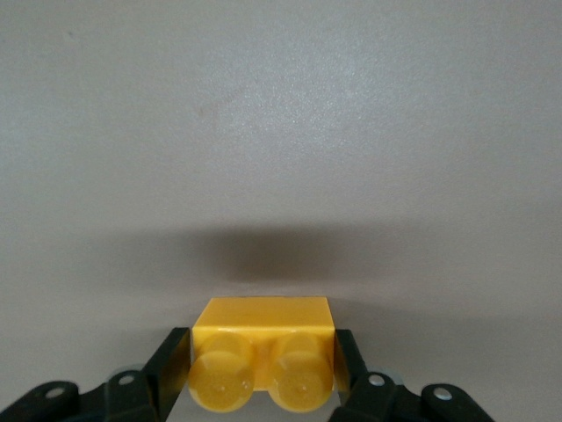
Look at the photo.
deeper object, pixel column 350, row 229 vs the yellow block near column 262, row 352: pixel column 350, row 229
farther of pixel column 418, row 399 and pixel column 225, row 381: pixel column 225, row 381
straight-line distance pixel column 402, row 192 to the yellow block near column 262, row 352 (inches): 4
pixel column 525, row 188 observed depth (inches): 7
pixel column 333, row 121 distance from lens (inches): 7
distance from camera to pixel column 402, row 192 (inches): 7
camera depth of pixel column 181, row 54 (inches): 6
